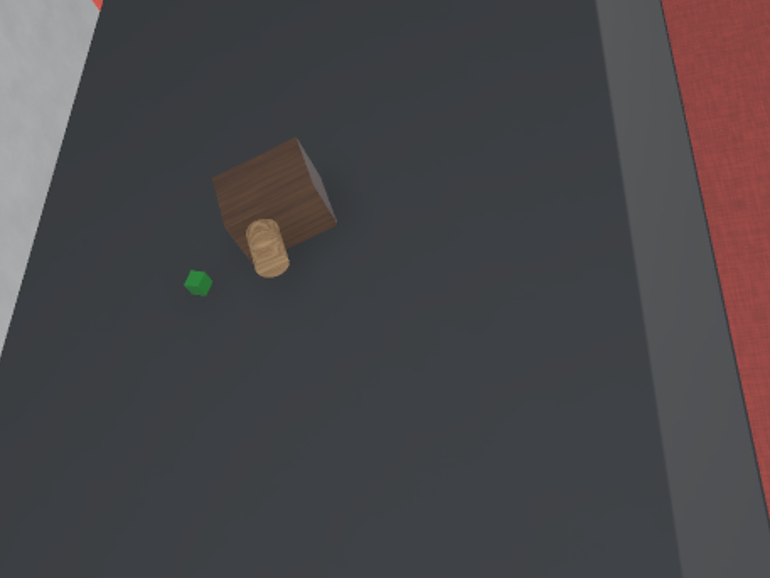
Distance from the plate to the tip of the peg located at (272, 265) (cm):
5 centimeters
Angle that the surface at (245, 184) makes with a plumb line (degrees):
90 degrees
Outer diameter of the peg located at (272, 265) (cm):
4 centimeters
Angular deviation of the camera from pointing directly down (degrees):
38 degrees
